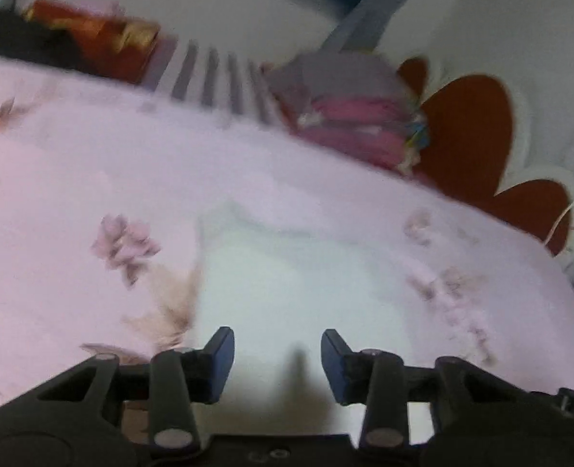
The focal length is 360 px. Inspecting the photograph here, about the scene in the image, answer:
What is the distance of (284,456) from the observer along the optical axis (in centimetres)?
5.6

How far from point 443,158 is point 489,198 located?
1.033 feet

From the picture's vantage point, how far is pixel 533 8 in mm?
1091

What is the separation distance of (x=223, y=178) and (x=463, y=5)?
1.975m

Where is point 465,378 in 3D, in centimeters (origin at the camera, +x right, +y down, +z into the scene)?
(4.9, 3.9, 8.3)

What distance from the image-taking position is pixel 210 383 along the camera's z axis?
103 millimetres

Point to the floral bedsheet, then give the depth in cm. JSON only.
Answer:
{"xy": [48, 194], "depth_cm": 24.0}

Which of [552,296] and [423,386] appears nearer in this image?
[423,386]

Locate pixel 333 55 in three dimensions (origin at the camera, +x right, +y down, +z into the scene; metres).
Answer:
(0.225, -0.848, 1.549)

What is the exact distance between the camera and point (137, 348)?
0.200m

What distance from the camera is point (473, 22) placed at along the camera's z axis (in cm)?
143.8

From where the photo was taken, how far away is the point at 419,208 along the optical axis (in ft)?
1.820

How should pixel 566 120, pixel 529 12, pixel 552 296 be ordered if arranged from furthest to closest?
pixel 529 12 > pixel 566 120 > pixel 552 296

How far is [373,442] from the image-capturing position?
58mm

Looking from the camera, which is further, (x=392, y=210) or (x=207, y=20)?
(x=207, y=20)

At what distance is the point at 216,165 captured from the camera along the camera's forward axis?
1.232ft

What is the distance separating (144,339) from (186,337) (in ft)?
0.094

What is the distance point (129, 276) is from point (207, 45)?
1.705 m
